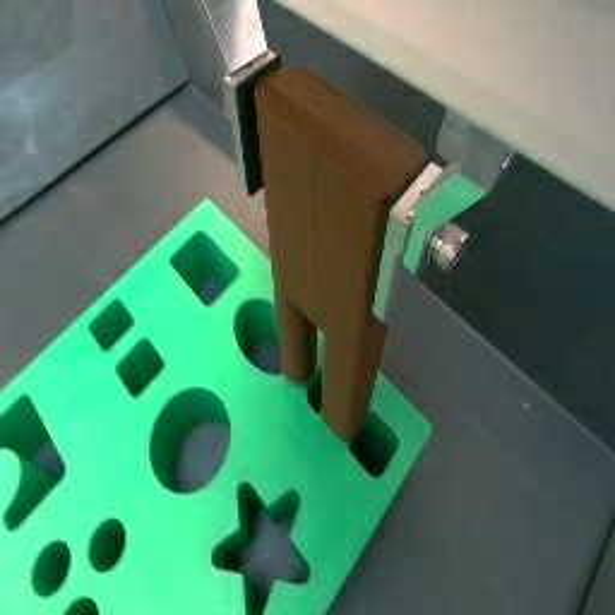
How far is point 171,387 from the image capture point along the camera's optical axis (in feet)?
0.85

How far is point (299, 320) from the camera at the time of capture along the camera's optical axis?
0.20 m

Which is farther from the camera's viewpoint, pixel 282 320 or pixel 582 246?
pixel 582 246

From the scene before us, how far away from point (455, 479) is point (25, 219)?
45.3cm

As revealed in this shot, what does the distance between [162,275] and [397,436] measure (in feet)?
0.66

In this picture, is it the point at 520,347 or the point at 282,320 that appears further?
the point at 520,347

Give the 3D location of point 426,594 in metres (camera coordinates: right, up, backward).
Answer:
(0.084, -0.143, -0.247)

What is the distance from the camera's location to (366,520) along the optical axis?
0.22 m

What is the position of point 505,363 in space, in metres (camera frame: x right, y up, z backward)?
(0.172, -0.036, -0.312)

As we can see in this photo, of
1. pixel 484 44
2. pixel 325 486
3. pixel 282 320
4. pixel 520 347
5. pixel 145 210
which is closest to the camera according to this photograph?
pixel 484 44

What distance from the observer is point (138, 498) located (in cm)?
23.0

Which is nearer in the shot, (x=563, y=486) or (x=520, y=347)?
(x=563, y=486)

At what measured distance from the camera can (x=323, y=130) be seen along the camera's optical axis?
119 mm

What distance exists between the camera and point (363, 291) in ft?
0.43

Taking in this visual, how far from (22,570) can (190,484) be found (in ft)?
0.34

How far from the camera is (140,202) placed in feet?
1.30

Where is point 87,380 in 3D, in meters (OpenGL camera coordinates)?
(-0.151, -0.039, -0.263)

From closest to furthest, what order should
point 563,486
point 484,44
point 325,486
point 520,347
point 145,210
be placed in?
point 484,44 < point 325,486 < point 563,486 < point 520,347 < point 145,210

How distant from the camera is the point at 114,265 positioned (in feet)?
1.19

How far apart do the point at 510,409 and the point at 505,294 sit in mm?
69

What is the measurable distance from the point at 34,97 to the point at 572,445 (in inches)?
21.77

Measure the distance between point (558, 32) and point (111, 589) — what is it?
262 millimetres

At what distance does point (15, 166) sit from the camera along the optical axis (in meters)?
0.39
